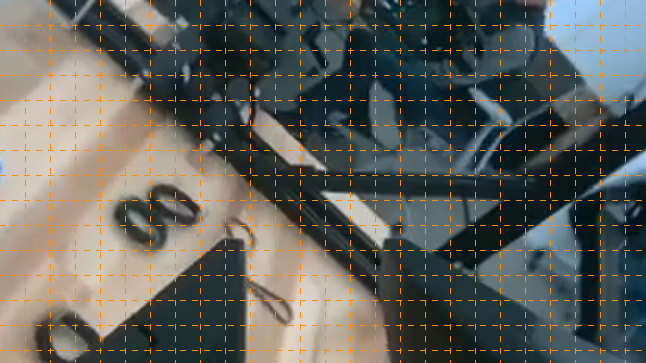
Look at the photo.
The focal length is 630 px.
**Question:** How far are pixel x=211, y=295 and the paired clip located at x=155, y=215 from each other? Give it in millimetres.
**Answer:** 526 mm

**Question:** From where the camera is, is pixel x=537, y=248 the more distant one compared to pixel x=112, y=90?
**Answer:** yes

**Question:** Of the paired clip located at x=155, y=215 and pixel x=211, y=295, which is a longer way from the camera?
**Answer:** the paired clip located at x=155, y=215

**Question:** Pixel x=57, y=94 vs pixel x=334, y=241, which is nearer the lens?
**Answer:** pixel x=57, y=94

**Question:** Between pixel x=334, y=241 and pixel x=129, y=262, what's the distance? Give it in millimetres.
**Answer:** 324 mm

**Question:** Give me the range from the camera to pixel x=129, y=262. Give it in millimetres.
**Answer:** 526 mm

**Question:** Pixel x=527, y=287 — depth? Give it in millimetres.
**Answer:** 4242 mm

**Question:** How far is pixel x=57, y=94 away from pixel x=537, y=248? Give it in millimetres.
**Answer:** 4704 mm

